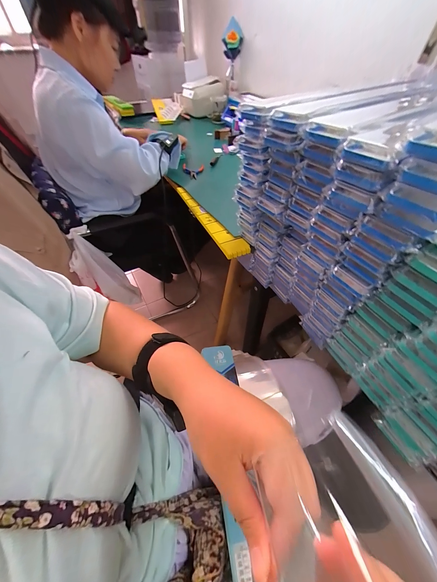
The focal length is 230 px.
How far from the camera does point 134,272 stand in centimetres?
142.3

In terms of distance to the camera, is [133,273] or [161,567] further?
[133,273]

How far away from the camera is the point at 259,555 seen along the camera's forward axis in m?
0.131

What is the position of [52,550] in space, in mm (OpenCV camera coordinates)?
(-105, 165, 144)

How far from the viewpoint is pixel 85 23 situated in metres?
0.735

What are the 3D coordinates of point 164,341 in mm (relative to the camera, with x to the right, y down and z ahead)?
(-58, 54, 242)

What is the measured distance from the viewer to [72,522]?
0.154 m

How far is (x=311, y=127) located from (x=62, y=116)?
785mm

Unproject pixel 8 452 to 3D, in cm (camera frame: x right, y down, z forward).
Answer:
(-12.6, 9.7, 13.5)

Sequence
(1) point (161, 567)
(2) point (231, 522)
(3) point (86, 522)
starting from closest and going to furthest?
(3) point (86, 522) < (1) point (161, 567) < (2) point (231, 522)

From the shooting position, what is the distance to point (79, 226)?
33.54 inches

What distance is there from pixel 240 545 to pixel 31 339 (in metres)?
0.348

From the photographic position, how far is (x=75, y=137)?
0.703 m

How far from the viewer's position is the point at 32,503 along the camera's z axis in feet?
0.460

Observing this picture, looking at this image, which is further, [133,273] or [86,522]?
[133,273]

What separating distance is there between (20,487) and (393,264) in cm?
36.6

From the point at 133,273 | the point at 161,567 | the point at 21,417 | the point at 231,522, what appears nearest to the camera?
the point at 21,417

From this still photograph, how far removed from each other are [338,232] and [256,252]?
222 millimetres

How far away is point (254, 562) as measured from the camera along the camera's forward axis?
0.130m

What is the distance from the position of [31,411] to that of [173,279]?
1454mm

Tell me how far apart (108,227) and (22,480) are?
88.6 centimetres

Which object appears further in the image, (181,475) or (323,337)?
(323,337)

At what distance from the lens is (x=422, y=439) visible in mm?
294
